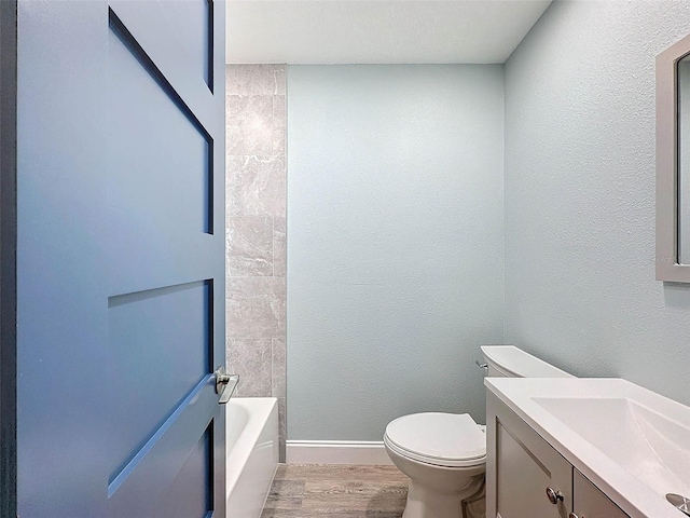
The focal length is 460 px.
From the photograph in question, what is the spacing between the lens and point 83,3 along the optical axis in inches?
17.7

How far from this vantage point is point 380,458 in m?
2.73

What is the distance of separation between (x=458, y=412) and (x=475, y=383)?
0.66 feet

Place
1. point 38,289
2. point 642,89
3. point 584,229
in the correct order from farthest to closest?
point 584,229
point 642,89
point 38,289

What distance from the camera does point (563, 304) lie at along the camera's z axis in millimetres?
1949

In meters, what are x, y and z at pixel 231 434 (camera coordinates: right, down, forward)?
(-0.62, 0.95, 2.49)

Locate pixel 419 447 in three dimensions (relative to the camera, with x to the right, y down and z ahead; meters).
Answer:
(0.31, 0.79, 1.92)

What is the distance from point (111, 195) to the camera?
0.54m

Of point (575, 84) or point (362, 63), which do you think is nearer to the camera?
point (575, 84)

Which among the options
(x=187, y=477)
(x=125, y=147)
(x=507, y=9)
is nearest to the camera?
(x=125, y=147)

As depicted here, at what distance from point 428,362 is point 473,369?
27 cm

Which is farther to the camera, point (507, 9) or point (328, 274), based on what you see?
point (328, 274)

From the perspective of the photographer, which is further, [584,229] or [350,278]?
[350,278]

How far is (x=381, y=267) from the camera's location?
2.74m

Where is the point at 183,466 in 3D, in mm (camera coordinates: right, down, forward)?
(-298, 383, 846)

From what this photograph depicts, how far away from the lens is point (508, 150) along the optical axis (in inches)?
104

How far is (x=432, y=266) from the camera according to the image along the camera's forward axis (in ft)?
8.95

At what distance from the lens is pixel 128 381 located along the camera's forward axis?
0.60m

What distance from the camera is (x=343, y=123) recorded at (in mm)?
2730

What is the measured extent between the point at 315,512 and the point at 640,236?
1.88 m

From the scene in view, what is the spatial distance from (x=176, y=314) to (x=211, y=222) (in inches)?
11.5

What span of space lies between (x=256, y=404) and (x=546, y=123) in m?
2.11

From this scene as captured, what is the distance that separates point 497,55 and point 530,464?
2.25m
